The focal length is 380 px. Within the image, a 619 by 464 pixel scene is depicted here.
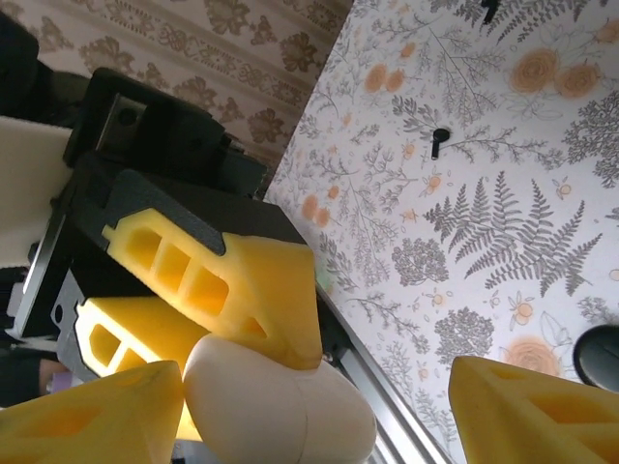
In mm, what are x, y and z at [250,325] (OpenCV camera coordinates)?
(-15, 23, 92)

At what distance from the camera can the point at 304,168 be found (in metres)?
0.608

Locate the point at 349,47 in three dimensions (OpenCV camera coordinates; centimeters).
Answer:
(5.7, -27.9, 57.1)

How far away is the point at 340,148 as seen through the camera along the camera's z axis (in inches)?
21.21

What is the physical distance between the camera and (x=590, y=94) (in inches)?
11.51

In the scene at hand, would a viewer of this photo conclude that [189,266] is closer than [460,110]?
Yes

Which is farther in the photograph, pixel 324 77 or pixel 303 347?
pixel 324 77

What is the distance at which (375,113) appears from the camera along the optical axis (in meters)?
0.493

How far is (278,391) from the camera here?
3.12 inches

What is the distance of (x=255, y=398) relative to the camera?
0.255ft

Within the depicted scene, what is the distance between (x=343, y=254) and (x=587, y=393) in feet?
1.379

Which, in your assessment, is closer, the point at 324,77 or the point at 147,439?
the point at 147,439

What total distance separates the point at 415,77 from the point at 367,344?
0.318m

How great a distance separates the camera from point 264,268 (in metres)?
0.096

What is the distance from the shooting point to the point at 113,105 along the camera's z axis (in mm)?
116

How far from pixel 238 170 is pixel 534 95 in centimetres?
30.3

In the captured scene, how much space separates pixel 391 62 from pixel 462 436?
48.6 centimetres

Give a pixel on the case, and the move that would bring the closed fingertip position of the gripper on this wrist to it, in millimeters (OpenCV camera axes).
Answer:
(276, 406), offset (-9, 0, -16)
